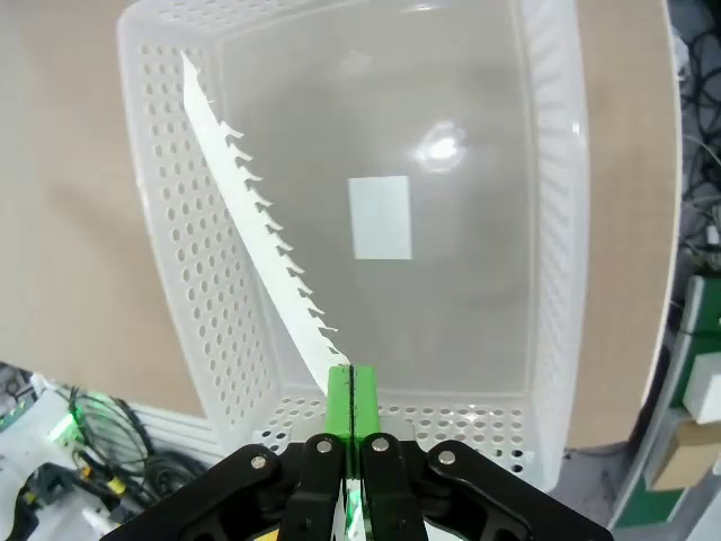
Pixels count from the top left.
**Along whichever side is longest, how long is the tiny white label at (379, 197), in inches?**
1.9

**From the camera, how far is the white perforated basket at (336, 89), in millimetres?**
218

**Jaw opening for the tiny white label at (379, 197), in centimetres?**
3.5

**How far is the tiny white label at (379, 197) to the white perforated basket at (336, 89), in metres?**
0.068

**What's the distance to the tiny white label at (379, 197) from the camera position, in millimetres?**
235

